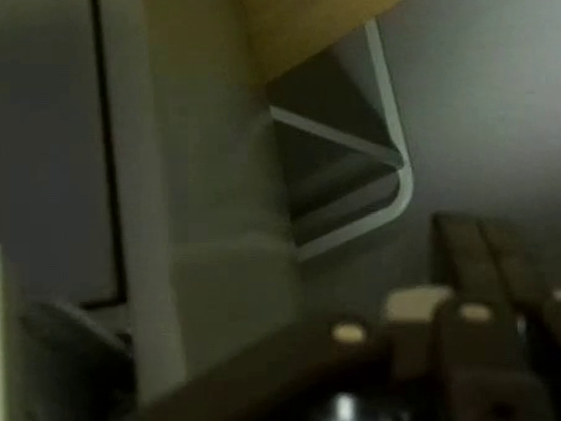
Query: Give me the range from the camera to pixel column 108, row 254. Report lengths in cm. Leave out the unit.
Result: 28
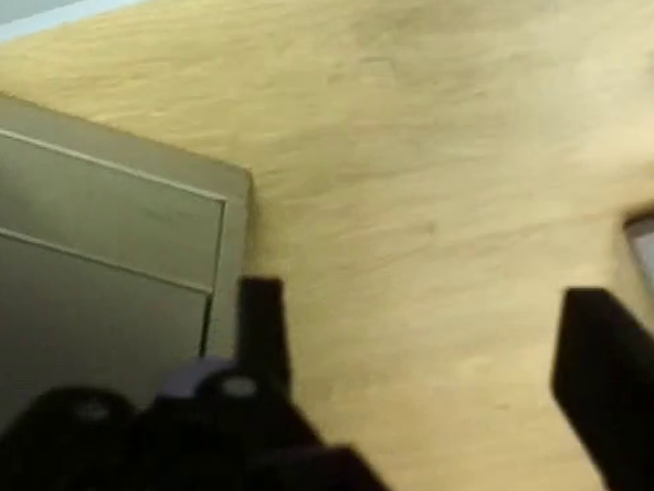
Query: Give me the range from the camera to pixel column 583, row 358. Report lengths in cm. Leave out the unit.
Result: 16
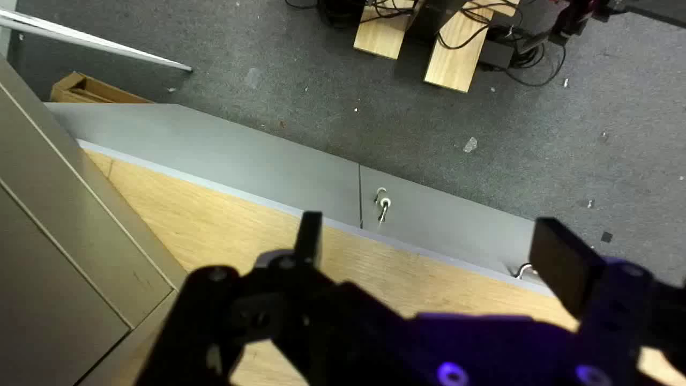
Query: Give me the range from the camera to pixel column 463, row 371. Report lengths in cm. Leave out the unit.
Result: 7
